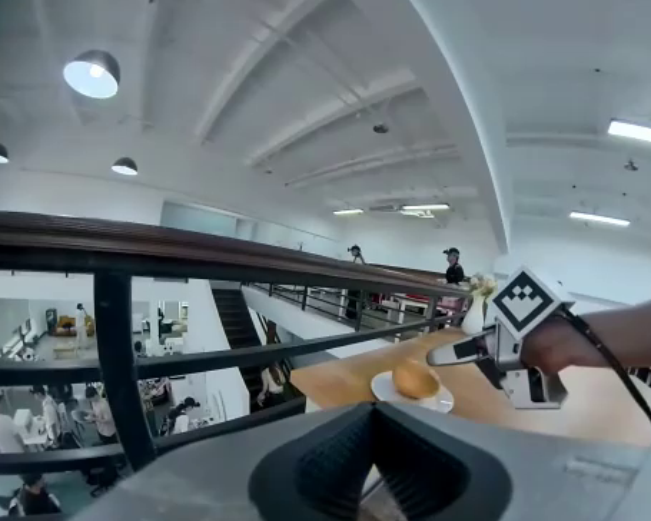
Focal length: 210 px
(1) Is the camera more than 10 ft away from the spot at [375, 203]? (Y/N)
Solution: Y
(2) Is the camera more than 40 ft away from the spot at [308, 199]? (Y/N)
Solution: N
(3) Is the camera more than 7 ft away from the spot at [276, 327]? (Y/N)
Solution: Y
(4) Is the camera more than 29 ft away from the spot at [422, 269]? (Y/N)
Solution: N
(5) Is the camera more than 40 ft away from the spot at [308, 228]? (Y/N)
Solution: N
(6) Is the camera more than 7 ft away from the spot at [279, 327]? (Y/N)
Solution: Y
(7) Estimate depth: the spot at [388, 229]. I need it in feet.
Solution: 20.9
